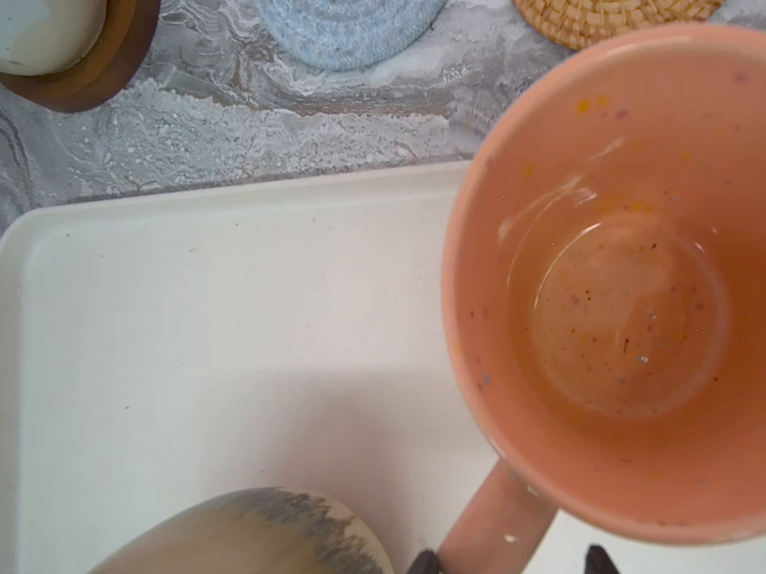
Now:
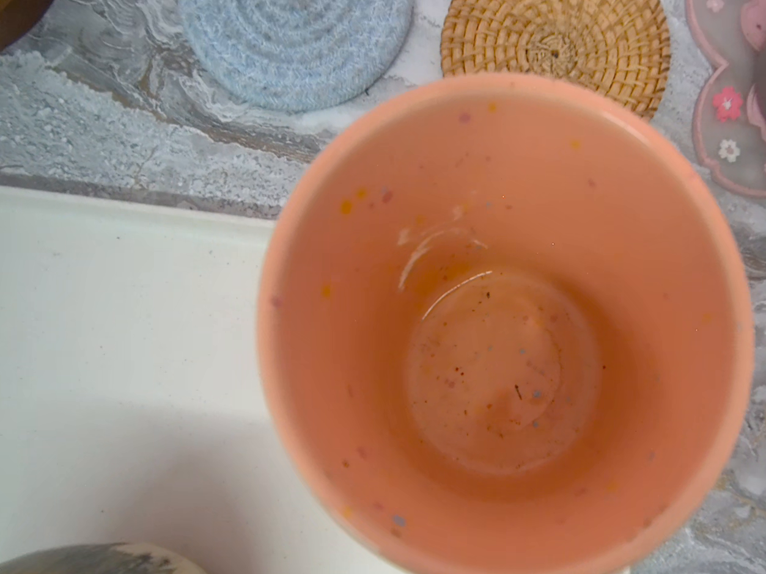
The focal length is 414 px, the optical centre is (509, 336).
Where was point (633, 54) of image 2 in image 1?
out of view
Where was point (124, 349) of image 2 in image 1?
[257, 323]
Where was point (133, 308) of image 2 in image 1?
[258, 284]
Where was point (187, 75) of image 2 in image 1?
[270, 61]
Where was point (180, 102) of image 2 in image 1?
[267, 88]
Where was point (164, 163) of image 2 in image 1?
[263, 148]
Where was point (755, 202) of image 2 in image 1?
out of view
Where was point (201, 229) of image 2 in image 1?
[302, 199]
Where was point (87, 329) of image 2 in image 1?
[225, 311]
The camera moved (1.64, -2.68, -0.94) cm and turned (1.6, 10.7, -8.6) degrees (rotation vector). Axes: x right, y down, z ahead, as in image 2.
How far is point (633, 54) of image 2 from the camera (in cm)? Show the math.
Match in image 1: out of view, so can't triangulate
Estimated depth ≈ 19.4 cm
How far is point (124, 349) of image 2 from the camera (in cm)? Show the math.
Match in image 1: (257, 323)
Lens distortion: small
Corrected for the turn = (257, 323) rotated by (-1.6, -10.7, 8.6) degrees = (142, 284)
Disparity in y = 284 - 349 = -65 px
Pixels from centre = 284 - 336 = -52 px
Depth = (focal length × move down - pixels from centre × move ahead) / disparity = (414 × (-2.68) - (-52) × (-0.94)) / (-65) = (-1109.52 - 48.88) / (-65) = -1158.4 / (-65) = 17.8 cm
